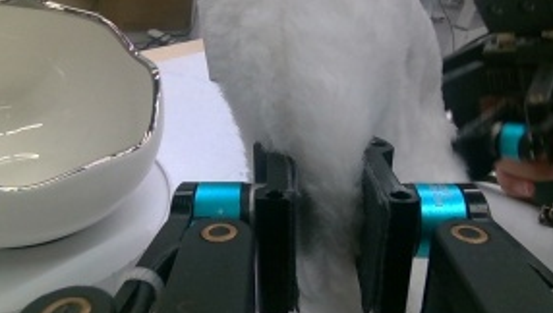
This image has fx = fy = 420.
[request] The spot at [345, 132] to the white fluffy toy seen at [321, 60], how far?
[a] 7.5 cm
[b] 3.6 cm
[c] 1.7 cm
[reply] c
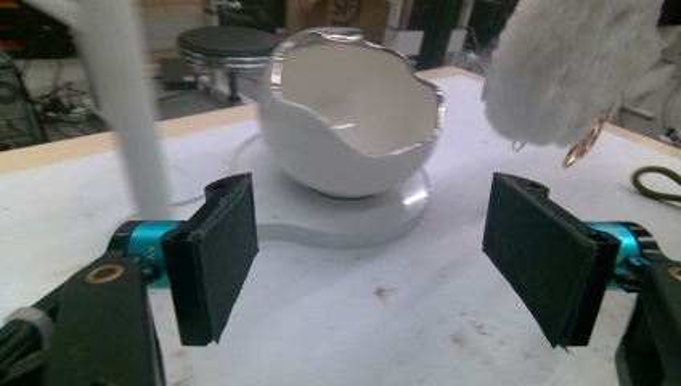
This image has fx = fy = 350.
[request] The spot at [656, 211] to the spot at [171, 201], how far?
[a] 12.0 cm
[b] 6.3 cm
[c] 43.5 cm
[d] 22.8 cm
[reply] c
